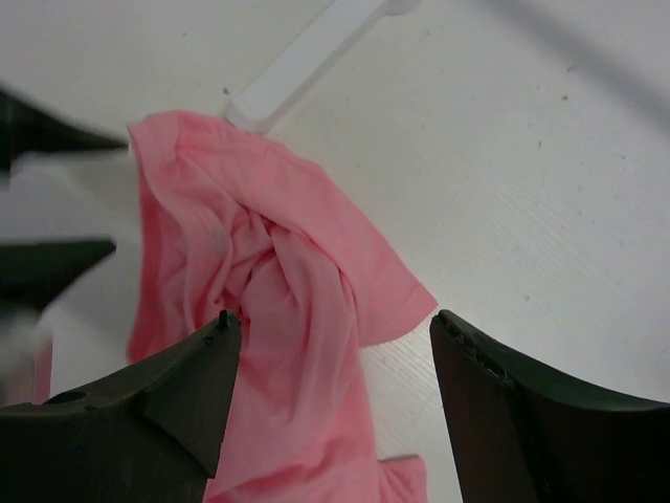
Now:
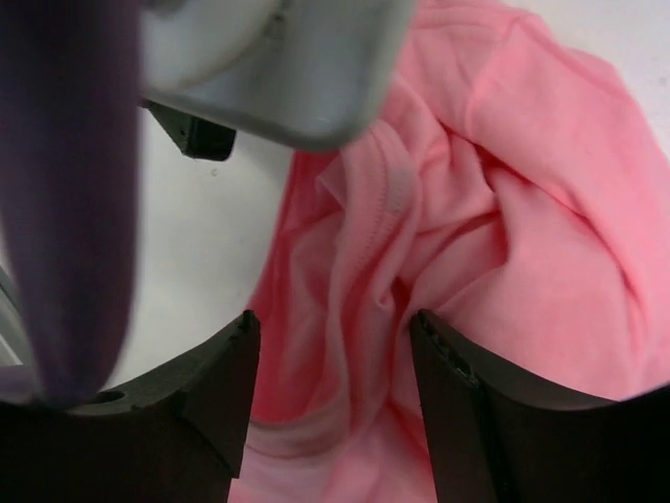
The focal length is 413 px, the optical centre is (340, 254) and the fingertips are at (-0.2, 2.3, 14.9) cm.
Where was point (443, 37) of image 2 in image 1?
[233, 158]
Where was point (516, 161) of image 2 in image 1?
[282, 222]
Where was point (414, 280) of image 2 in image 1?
[236, 293]
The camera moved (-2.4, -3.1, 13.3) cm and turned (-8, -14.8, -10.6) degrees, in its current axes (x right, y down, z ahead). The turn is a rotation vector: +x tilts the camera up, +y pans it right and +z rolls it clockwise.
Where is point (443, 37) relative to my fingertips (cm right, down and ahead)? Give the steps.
In image 1: (233, 158)
Lens distortion: small
Corrected for the turn = (233, 158) rotated by (8, 14.8, 10.6) degrees = (364, 90)
Disparity in x = 364 - 443 = -79 px
Pixels from centre = 364 - 340 = 24 px
Depth = (focal length * move right - pixels from centre * move ahead) / disparity = (413 * (-2.4) - 24 * 13.3) / (-79) = (-991.2 - 319.2) / (-79) = -1310.4 / (-79) = 16.6 cm
Right of the camera = (x - centre x) * depth / focal length = (443 - 340) * 16.6 / 413 = 4.1 cm
Down from the camera = (y - centre y) * depth / focal length = (37 - 254) * 16.6 / 413 = -8.7 cm
Offset = (right, down, depth) - fingertips = (4.1, -8.7, 16.6) - (-0.2, 2.3, 14.9) = (4.3, -11.0, 1.7) cm
If I closed now, would that point be between the fingertips? no
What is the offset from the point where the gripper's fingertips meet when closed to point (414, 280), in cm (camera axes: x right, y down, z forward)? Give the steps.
In image 1: (236, 293)
Lens distortion: small
Corrected for the turn = (236, 293) rotated by (8, 14.8, 10.6) degrees = (345, 225)
Disparity in x = 345 - 414 = -69 px
Pixels from centre = 345 - 340 = 5 px
Depth = (focal length * move right - pixels from centre * move ahead) / disparity = (413 * (-2.4) - 5 * 13.3) / (-69) = (-991.2 - 66.5) / (-69) = -1057.7 / (-69) = 15.3 cm
Right of the camera = (x - centre x) * depth / focal length = (414 - 340) * 15.3 / 413 = 2.7 cm
Down from the camera = (y - centre y) * depth / focal length = (280 - 254) * 15.3 / 413 = 1.0 cm
Offset = (right, down, depth) - fingertips = (2.7, 1.0, 15.3) - (-0.2, 2.3, 14.9) = (2.9, -1.3, 0.4) cm
If I closed now, would that point be between the fingertips? maybe
